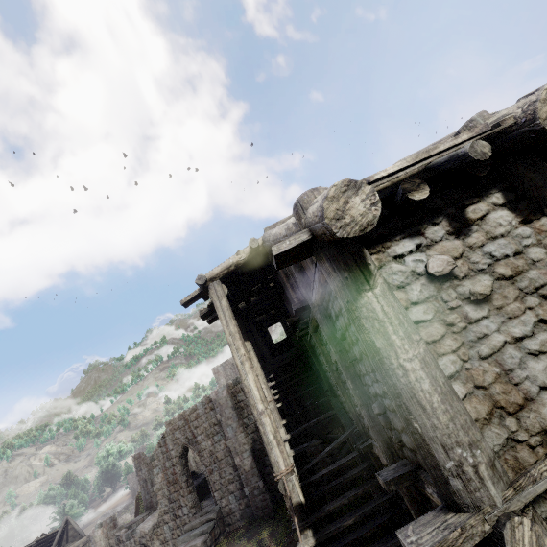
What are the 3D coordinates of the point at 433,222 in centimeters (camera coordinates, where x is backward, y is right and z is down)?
(-361, 191, -61)

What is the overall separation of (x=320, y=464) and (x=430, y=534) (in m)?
16.1

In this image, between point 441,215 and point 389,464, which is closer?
point 441,215

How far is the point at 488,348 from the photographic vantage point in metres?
2.95

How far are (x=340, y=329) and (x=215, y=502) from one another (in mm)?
19885

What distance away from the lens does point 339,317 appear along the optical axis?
184 inches

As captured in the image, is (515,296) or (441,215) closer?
(515,296)

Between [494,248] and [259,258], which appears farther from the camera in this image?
[259,258]

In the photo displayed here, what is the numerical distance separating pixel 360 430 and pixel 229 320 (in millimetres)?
4174

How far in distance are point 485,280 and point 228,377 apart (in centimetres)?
4321

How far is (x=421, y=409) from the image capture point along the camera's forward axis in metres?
2.70

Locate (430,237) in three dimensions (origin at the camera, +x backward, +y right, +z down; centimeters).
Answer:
(-352, 183, -42)

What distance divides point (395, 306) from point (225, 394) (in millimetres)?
18526

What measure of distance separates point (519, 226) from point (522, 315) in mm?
1090

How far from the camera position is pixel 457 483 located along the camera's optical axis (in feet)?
8.11

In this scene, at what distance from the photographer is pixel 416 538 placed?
2.49 metres

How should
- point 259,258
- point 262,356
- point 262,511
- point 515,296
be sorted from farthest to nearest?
1. point 262,511
2. point 262,356
3. point 259,258
4. point 515,296

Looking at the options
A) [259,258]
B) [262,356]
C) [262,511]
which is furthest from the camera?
[262,511]

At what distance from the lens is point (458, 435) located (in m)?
2.56

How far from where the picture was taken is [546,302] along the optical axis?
3.09m

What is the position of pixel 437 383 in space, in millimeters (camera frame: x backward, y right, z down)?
(-2738, 1470, 983)

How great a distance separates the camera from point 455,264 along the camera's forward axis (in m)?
3.22

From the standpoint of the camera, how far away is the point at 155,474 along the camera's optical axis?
21.5 meters
